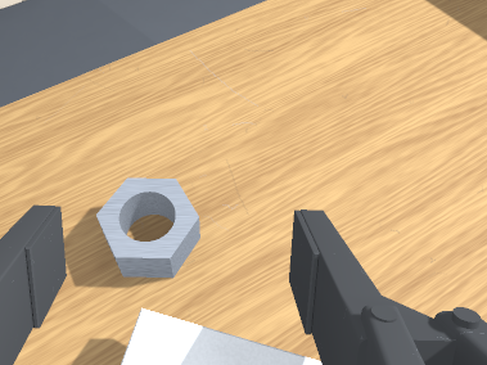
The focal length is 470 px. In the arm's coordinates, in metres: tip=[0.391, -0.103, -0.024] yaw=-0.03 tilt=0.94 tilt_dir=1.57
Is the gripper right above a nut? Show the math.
Nut: pixel (143, 204)
Spot straight below the gripper: (186, 313)
Error right in the picture ~ -0.021 m
Error up in the picture ~ 0.046 m
Picture right, in the arm's axes = (cos(yaw), sin(yaw)) = (cos(-0.03), sin(-0.03)) = (1.000, -0.030)
Picture up, in the arm's axes = (-sin(yaw), cos(yaw)) = (0.030, 1.000)
Move = error right * picture right + error up * picture up = -0.021 * (1.000, -0.030) + 0.046 * (0.030, 1.000) = (-0.020, 0.047) m
New position = tip + move = (0.391, -0.103) + (-0.020, 0.047) = (0.371, -0.056) m
Distance to move = sqrt((-0.020)**2 + 0.047**2) = 0.051 m
Lined up (within 0.02 m)? 0.051 >= 0.02, so no
